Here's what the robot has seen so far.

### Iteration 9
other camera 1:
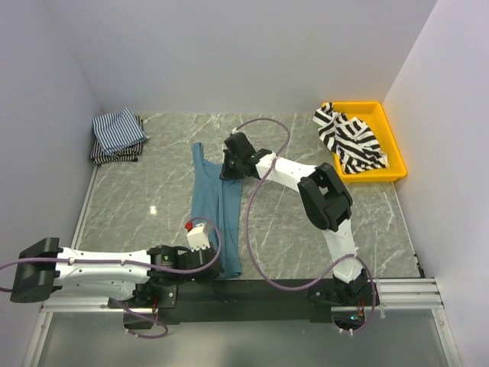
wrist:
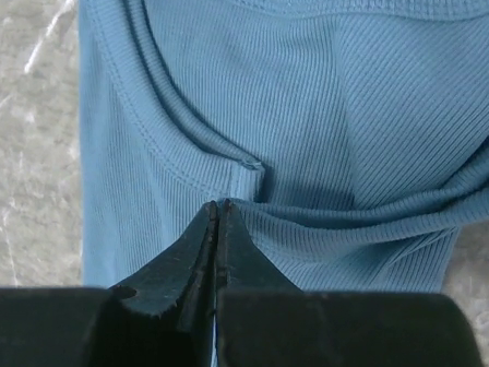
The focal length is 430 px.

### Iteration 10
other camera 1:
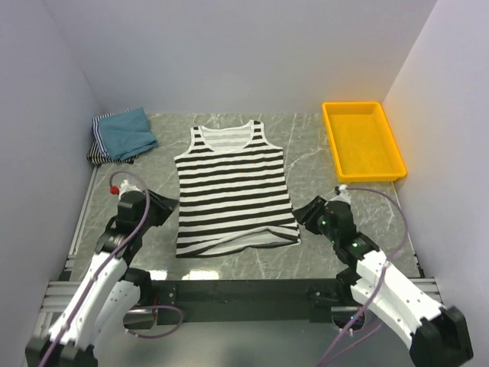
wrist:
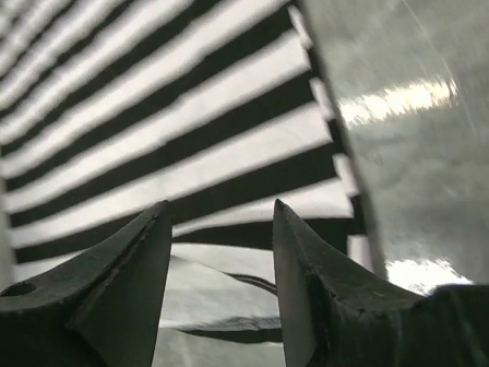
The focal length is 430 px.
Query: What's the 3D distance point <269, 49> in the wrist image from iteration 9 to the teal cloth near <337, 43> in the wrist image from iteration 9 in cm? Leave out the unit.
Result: 2.7
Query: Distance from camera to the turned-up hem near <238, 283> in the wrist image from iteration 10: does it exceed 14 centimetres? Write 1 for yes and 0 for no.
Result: 1
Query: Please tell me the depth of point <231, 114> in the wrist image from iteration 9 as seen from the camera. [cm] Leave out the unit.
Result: 17.3
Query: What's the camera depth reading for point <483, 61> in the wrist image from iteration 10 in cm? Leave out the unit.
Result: 16.4
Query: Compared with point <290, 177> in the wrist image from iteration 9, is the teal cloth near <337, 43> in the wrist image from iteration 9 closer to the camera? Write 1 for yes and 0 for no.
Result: 1
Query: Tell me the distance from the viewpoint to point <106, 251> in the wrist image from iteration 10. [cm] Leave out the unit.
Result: 10.0
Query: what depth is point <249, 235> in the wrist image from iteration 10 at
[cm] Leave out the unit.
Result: 24.7
